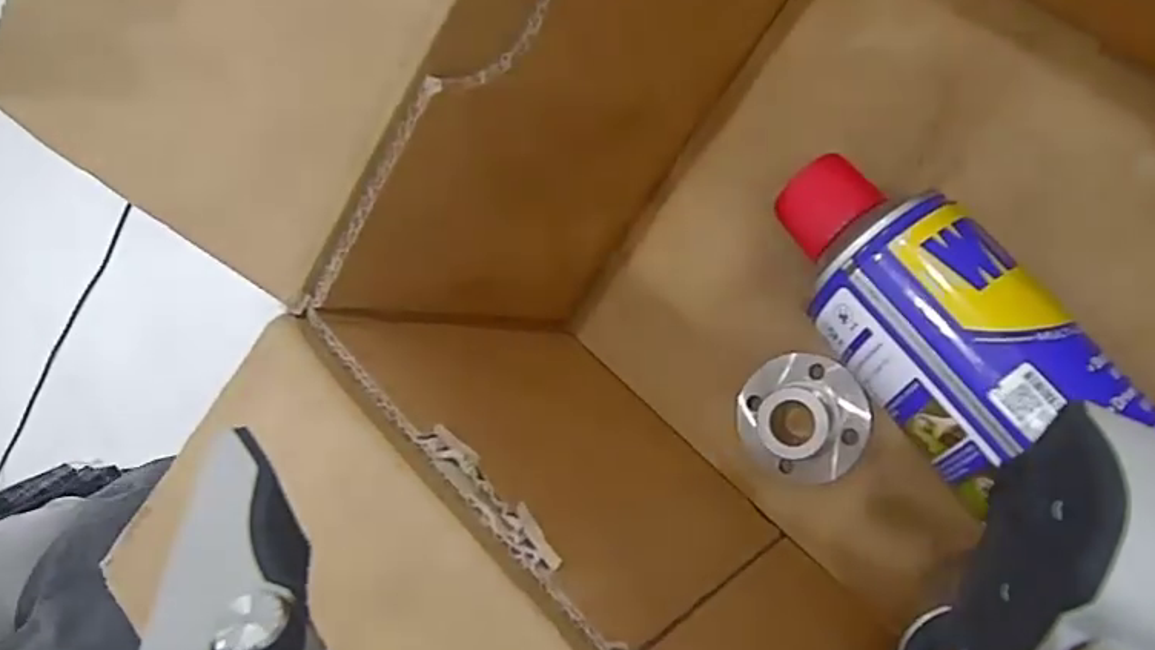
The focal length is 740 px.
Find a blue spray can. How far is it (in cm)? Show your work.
Pixel: (951, 337)
Edges: (943, 477), (1088, 337)
Size in the image = √((1088 - 943)² + (477 - 337)²) = 202 px
Actual size ≈ 6.3 cm
Distance from the camera = focal length · actual size / size in the image = 740 · 6.3 / 202 = 23.1 cm
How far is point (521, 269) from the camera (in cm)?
29.9
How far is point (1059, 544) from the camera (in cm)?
8.3
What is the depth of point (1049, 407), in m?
0.214
